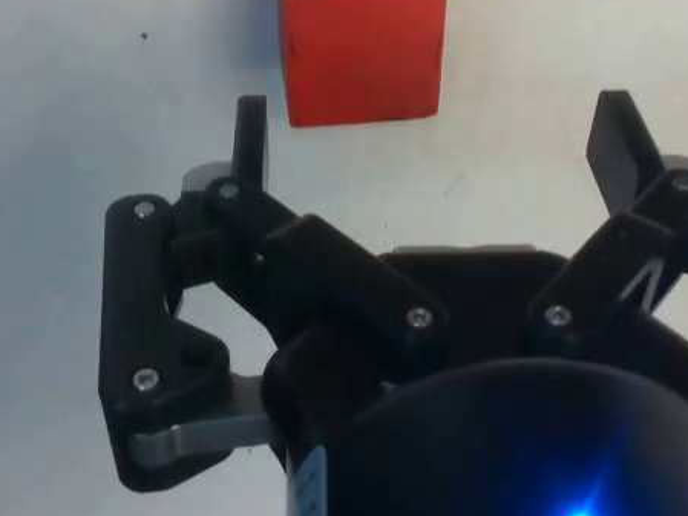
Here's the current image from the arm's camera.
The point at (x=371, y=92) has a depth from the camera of 30.0 centimetres.
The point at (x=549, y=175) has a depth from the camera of 38.8 centimetres.
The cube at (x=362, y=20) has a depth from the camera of 28.4 centimetres.
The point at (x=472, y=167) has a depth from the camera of 38.2 centimetres.
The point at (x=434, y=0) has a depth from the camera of 28.3 centimetres.
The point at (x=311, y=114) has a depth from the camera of 30.3 centimetres.
